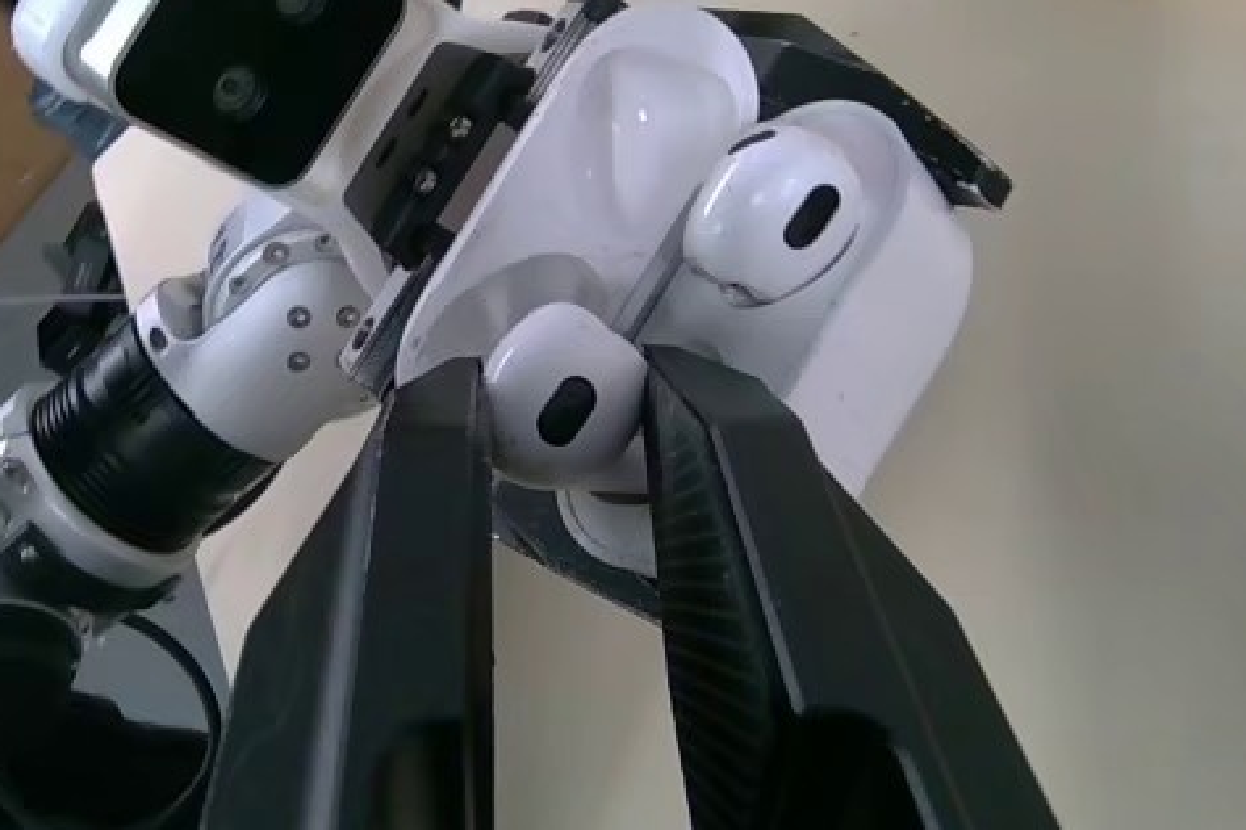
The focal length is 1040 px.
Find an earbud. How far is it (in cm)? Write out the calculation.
Pixel: (776, 214)
Endpoints: (718, 281), (835, 146)
Span in pixels = √((835 − 718)² + (281 − 146)²) = 179 px
Physical span ≈ 1.9 cm
Depth = focal length × physical span ÷ span in pixels = 1040 × 1.9 ÷ 179 = 11.0 cm
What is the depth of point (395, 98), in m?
0.17
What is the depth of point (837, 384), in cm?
11.7
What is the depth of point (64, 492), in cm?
26.5
